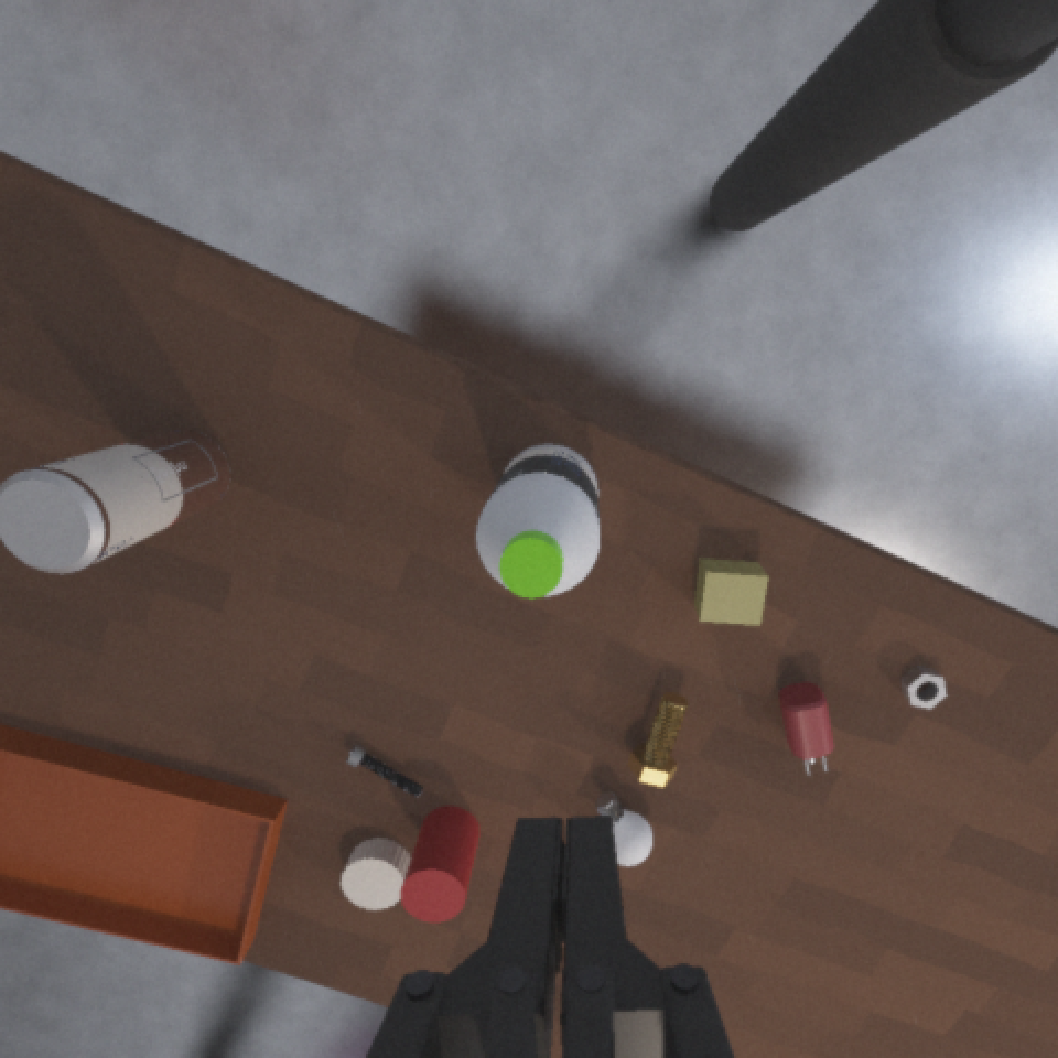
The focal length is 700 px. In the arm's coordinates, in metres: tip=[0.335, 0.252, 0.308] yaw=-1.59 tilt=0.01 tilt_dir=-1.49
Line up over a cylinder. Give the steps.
Cylinder: at (441, 865)
Spot straight below the gripper: (580, 549)
Offset right in the picture ~ -0.105 m
Offset up in the picture ~ -0.248 m
Picture right, in the arm's axes = (cos(yaw), sin(yaw)) = (cos(-1.59), sin(-1.59)) = (-0.019, -1.000)
Picture up, in the arm's axes = (-sin(yaw), cos(yaw)) = (1.000, -0.019)
Move = offset right * picture right + offset up * picture up = -0.105 * (-0.019, -1.000) + (-0.248) * (1.000, -0.019) = (-0.246, 0.110) m
Goal = tip + move = (0.335, 0.252) + (-0.246, 0.110) = (0.089, 0.362) m
Length of the move = sqrt((-0.246)**2 + 0.110**2) = 0.269 m
Lined up before moving (within 0.02 m)? 0.269 >= 0.02, so no
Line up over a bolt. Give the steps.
Bolt: at (660, 743)
Spot straight below the gripper: (580, 549)
Offset right in the picture ~ 0.049 m
Offset up in the picture ~ -0.180 m
Picture right, in the arm's axes = (cos(yaw), sin(yaw)) = (cos(-1.59), sin(-1.59)) = (-0.019, -1.000)
Picture up, in the arm's axes = (-sin(yaw), cos(yaw)) = (1.000, -0.019)
Move = offset right * picture right + offset up * picture up = 0.049 * (-0.019, -1.000) + (-0.180) * (1.000, -0.019) = (-0.181, -0.046) m
Goal = tip + move = (0.335, 0.252) + (-0.181, -0.046) = (0.154, 0.206) m
Length of the move = sqrt((-0.181)**2 + (-0.046)**2) = 0.187 m
Lined up before moving (within 0.02 m)? 0.187 >= 0.02, so no
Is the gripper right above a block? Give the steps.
Block: at (730, 591)
Spot straight below the gripper: (580, 549)
Offset right in the picture ~ 0.096 m
Offset up in the picture ~ -0.062 m
Picture right, in the arm's axes = (cos(yaw), sin(yaw)) = (cos(-1.59), sin(-1.59)) = (-0.019, -1.000)
Picture up, in the arm's axes = (-sin(yaw), cos(yaw)) = (1.000, -0.019)
Move = offset right * picture right + offset up * picture up = 0.096 * (-0.019, -1.000) + (-0.062) * (1.000, -0.019) = (-0.064, -0.095) m
Goal = tip + move = (0.335, 0.252) + (-0.064, -0.095) = (0.271, 0.157) m
Length of the move = sqrt((-0.064)**2 + (-0.095)**2) = 0.115 m
Lined up (within 0.02 m)? 0.115 >= 0.02, so no
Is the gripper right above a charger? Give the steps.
Charger: at (807, 721)
Spot straight below the gripper: (580, 549)
Offset right in the picture ~ 0.152 m
Offset up in the picture ~ -0.159 m
Picture right, in the arm's axes = (cos(yaw), sin(yaw)) = (cos(-1.59), sin(-1.59)) = (-0.019, -1.000)
Picture up, in the arm's axes = (-sin(yaw), cos(yaw)) = (1.000, -0.019)
Move = offset right * picture right + offset up * picture up = 0.152 * (-0.019, -1.000) + (-0.159) * (1.000, -0.019) = (-0.162, -0.149) m
Goal = tip + move = (0.335, 0.252) + (-0.162, -0.149) = (0.173, 0.103) m
Length of the move = sqrt((-0.162)**2 + (-0.149)**2) = 0.220 m
Lined up (within 0.02 m)? 0.220 >= 0.02, so no
